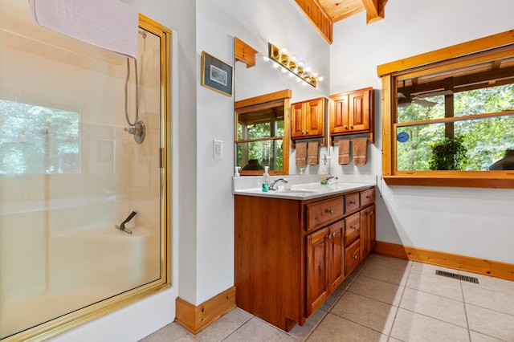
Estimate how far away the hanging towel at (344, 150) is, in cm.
308.4
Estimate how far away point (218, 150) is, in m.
1.71
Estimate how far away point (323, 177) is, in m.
2.84
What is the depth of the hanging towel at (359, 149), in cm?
299.8
